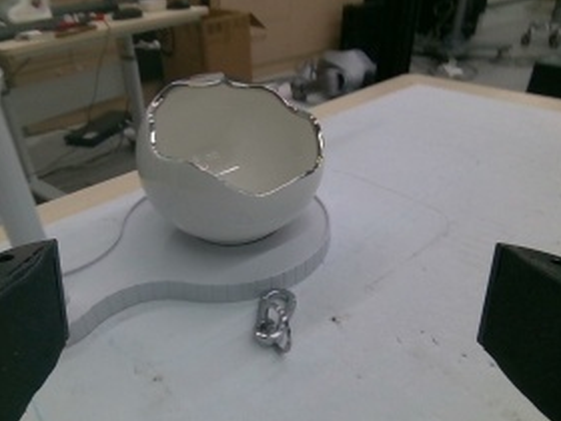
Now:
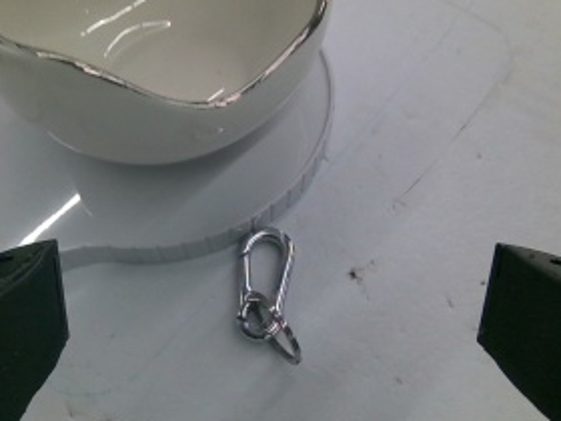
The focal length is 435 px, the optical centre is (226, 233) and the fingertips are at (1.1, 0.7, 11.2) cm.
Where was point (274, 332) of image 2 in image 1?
[276, 337]
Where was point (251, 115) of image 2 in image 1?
[276, 210]
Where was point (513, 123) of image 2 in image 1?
[448, 255]
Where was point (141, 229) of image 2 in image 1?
[203, 275]
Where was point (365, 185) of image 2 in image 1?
[347, 277]
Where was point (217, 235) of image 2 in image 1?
[248, 283]
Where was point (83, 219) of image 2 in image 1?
[169, 266]
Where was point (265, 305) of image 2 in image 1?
[273, 324]
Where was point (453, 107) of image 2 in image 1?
[409, 245]
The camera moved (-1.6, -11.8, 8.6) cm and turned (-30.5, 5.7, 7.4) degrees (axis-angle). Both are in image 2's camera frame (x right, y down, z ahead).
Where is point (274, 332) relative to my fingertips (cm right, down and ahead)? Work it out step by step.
Same point in image 1: (276, 337)
Lens distortion: small
Corrected for the turn = (276, 337) rotated by (30.5, -5.7, -7.4) degrees = (230, 95)
Shift in y = 95 − 332 = -237 px
Pixels from centre = 95 − 233 = -138 px
Depth = (focal length × move down − pixels from centre × move ahead) ÷ shift = (435 × (-11.8) − (-138) × 8.6) ÷ (-237) = (-5133 − (-1186.8)) ÷ (-237) = -3946.2 ÷ (-237) = 16.7 cm
Right of the camera = (x − centre x) × depth ÷ focal length = (274 − 226) × 16.7 ÷ 435 = 1.8 cm
Down from the camera = (y − centre y) × depth ÷ focal length = (332 − 233) × 16.7 ÷ 435 = 3.8 cm
Offset = (right, down, depth) − fingertips = (1.8, 3.8, 16.7) − (1.1, 0.7, 11.2) = (0.7, 3.1, 5.5) cm
If I closed now, would that point be between the fingertips? no
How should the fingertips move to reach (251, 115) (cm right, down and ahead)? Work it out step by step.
Same point in image 1: (276, 210)
Lens distortion: small
Corrected for the turn = (276, 210) rotated by (30.5, -5.7, -7.4) degrees = (216, -59)
Shift in y = -59 − 115 = -174 px
Pixels from centre = -59 − 233 = -292 px
Depth = (focal length × move down − pixels from centre × move ahead) ÷ shift = (435 × (-11.8) − (-292) × 8.6) ÷ (-174) = (-5133 − (-2511.2)) ÷ (-174) = -2621.8 ÷ (-174) = 15.1 cm
Right of the camera = (x − centre x) × depth ÷ focal length = (251 − 226) × 15.1 ÷ 435 = 0.9 cm
Down from the camera = (y − centre y) × depth ÷ focal length = (115 − 233) × 15.1 ÷ 435 = -4.1 cm
Offset = (right, down, depth) − fingertips = (0.9, -4.1, 15.1) − (1.1, 0.7, 11.2) = (-0.2, -4.8, 3.9) cm
If I closed now, would that point be between the fingertips? no
